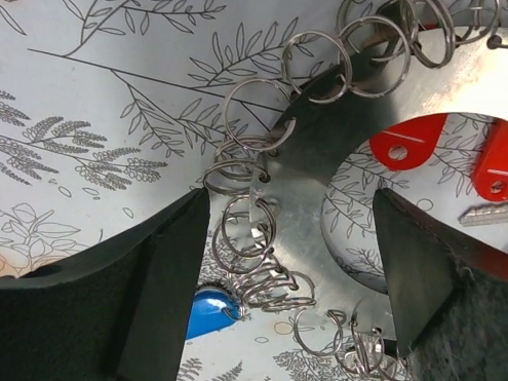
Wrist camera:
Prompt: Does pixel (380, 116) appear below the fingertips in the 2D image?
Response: no

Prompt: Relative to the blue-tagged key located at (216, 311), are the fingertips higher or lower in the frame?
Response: higher

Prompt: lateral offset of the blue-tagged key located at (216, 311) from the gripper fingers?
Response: 3.4 centimeters left

